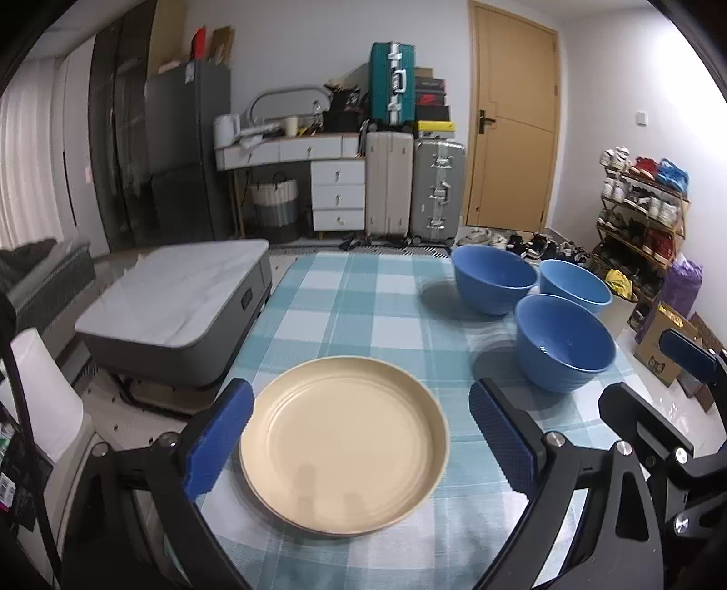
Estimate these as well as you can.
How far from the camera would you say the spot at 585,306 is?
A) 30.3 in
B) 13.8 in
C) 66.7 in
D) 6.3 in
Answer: B)
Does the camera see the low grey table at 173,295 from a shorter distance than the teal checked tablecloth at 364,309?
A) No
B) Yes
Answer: A)
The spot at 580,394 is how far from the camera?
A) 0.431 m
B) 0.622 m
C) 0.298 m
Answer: C)
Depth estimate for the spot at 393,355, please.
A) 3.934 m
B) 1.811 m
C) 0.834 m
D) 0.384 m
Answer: D)
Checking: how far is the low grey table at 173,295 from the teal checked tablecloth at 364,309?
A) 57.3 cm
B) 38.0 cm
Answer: A)
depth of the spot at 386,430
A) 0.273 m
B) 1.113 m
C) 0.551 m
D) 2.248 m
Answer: A)
